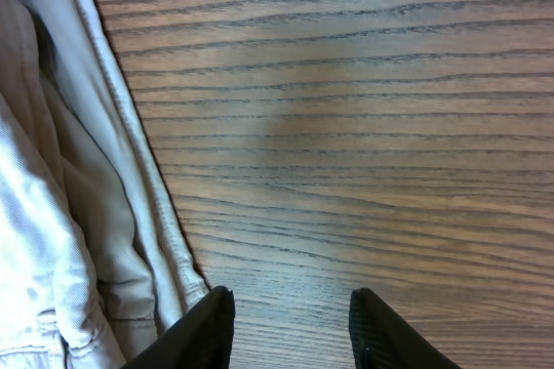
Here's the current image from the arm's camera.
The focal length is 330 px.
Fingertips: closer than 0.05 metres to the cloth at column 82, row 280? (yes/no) No.
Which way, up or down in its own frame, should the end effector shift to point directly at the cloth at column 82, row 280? Down.
